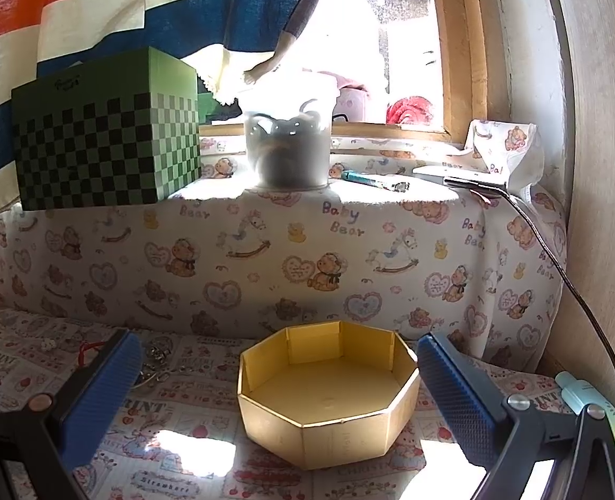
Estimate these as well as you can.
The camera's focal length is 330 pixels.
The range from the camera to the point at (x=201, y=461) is 167 millimetres.
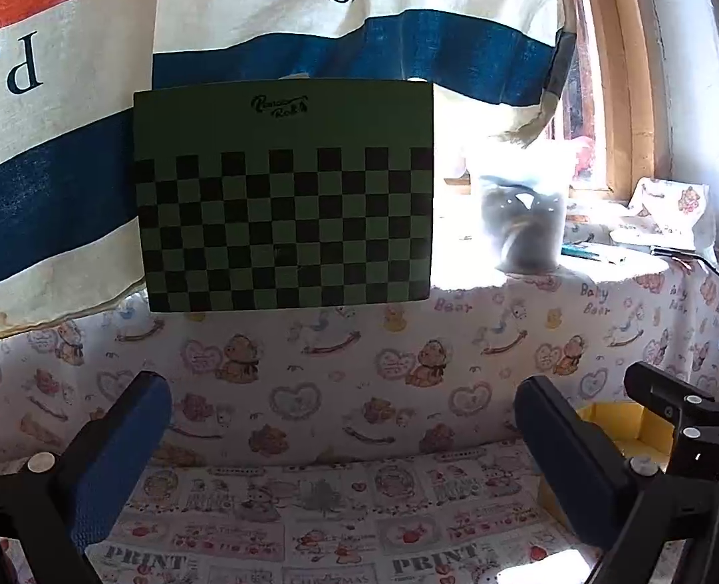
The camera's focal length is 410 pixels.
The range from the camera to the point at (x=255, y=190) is 212 millimetres.
